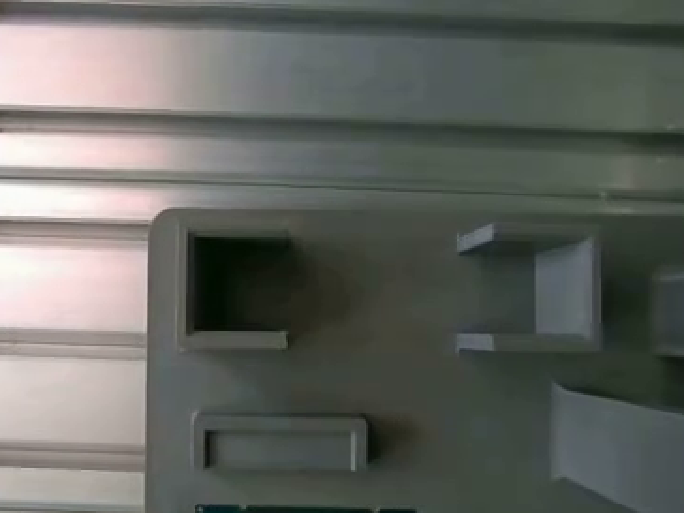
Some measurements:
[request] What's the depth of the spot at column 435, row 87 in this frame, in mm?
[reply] 278 millimetres
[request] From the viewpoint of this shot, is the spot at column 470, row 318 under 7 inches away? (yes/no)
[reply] No
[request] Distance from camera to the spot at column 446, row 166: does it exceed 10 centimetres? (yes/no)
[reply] Yes
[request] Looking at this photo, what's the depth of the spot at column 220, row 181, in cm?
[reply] 26.8 centimetres
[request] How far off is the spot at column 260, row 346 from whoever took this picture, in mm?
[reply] 220 millimetres
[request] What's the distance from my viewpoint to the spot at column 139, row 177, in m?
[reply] 0.267 metres
